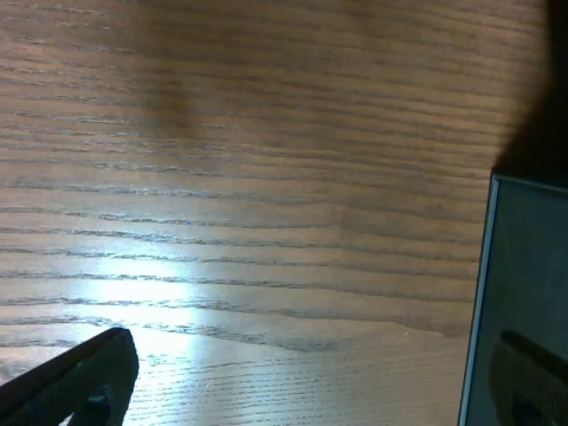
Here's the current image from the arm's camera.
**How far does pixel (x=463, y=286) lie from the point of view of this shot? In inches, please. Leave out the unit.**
8.3

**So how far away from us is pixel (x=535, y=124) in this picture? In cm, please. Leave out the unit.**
19.3

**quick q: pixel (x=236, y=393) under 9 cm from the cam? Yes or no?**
No

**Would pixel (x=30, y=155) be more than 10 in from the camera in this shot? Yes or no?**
No

